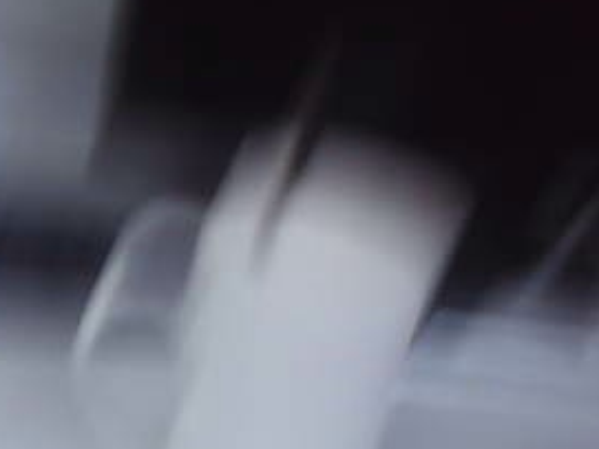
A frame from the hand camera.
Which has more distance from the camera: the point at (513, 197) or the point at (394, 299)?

point at (513, 197)

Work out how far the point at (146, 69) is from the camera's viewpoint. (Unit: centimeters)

52.6

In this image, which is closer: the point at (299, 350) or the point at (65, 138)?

point at (299, 350)

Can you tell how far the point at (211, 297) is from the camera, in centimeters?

36.9

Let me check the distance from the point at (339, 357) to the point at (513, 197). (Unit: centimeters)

38.6

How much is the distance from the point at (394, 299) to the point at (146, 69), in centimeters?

24.3

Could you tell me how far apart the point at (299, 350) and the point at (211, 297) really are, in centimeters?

4.5

